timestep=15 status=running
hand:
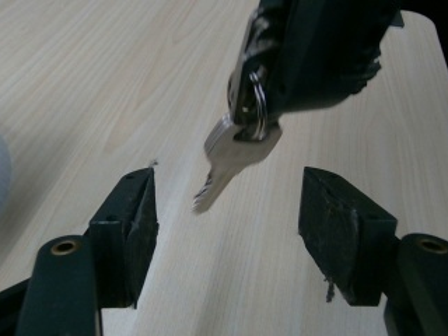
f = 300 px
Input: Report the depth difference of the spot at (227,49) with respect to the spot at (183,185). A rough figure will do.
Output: About 11 cm.
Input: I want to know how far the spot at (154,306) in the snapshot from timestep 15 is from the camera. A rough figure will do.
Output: About 16 cm.
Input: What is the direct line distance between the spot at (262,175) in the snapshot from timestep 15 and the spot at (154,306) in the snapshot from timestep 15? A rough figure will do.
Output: About 11 cm.
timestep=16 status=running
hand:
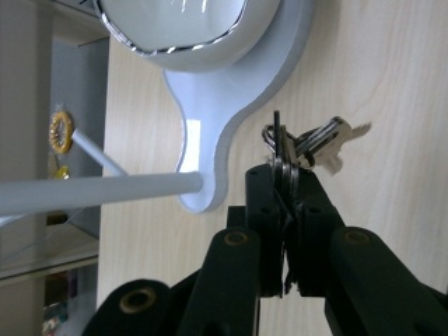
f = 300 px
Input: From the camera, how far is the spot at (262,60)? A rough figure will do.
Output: About 24 cm.
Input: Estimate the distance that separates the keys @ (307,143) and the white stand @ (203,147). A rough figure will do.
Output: About 18 cm.
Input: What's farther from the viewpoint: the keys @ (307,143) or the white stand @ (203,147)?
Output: The white stand.
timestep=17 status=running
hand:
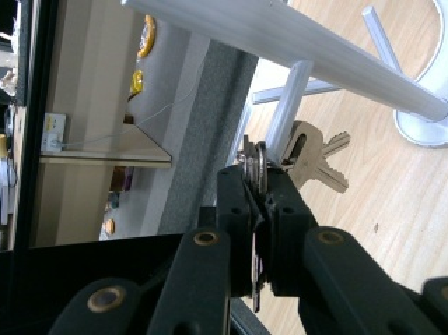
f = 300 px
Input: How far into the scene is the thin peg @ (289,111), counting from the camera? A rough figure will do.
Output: About 11 cm.
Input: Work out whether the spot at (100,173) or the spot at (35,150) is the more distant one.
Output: The spot at (100,173).
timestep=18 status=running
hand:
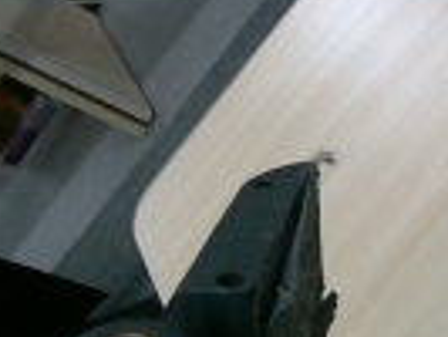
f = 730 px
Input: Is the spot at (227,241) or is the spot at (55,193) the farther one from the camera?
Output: The spot at (55,193).
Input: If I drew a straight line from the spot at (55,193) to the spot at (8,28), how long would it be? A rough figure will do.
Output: About 60 cm.
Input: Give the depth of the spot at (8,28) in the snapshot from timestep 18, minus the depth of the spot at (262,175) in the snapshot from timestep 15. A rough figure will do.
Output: 155 cm.
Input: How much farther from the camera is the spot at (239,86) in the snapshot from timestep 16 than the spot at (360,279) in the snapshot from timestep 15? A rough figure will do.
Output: 19 cm.
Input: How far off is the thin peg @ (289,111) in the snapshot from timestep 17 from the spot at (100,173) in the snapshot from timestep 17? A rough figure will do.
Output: About 178 cm.
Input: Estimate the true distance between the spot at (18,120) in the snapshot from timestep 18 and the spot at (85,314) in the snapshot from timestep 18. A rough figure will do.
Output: About 115 cm.
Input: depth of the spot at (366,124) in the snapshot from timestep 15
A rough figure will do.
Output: About 26 cm.
